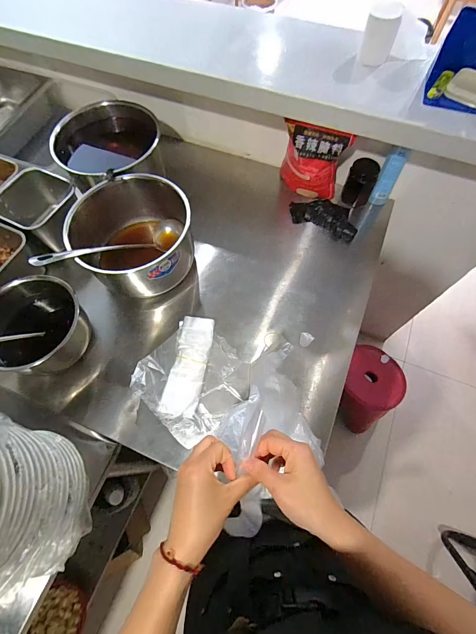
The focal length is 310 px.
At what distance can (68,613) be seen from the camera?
952 millimetres

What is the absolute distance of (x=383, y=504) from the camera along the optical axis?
4.416ft

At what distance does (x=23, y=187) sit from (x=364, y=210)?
2.964 feet

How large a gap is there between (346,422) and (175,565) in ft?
4.131

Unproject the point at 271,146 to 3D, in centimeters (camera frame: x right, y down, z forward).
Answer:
(10.2, -52.5, 95.7)

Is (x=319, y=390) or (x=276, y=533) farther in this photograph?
(x=319, y=390)

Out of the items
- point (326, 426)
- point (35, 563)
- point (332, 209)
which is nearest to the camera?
point (35, 563)

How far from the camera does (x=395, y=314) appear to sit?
4.679ft

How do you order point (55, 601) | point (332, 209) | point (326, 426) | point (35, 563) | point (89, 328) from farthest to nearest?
1. point (55, 601)
2. point (332, 209)
3. point (89, 328)
4. point (326, 426)
5. point (35, 563)

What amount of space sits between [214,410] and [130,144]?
2.440 feet

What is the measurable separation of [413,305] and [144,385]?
3.854 feet

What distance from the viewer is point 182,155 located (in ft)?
2.861

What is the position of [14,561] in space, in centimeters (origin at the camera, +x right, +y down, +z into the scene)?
(-27.0, 29.5, 37.4)

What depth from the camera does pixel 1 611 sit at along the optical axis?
491 millimetres

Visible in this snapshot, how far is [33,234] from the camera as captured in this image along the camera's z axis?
0.724 meters

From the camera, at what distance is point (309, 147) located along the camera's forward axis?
0.705 m

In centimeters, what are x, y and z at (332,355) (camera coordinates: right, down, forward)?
(20.2, 8.2, 66.0)

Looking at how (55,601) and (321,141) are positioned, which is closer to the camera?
(321,141)

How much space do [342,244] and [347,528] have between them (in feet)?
2.164

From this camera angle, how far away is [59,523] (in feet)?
1.431

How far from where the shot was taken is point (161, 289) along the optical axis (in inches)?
28.84

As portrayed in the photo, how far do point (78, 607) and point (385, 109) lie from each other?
158.1 centimetres
